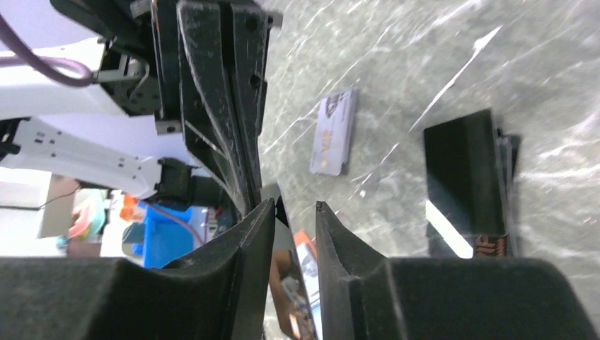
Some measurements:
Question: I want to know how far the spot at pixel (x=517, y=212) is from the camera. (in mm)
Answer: 192

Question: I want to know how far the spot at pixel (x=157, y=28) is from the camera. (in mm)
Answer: 174

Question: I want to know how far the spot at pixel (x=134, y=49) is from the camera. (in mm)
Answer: 253

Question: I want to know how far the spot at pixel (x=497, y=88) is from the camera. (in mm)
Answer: 215

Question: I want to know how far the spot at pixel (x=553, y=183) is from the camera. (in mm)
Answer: 179

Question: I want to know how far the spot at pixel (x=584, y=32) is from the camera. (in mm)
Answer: 179

